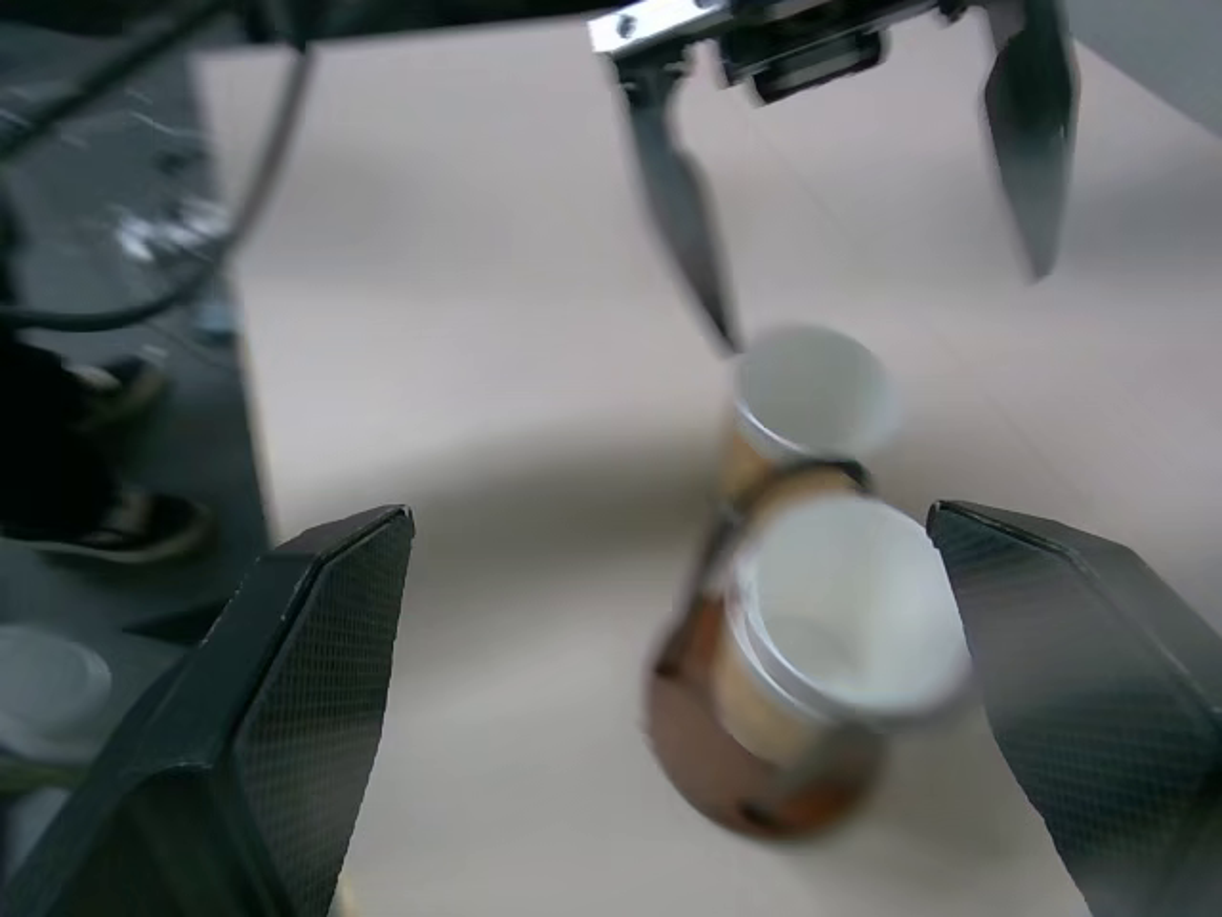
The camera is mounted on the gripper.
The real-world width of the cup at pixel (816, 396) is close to 69 mm.
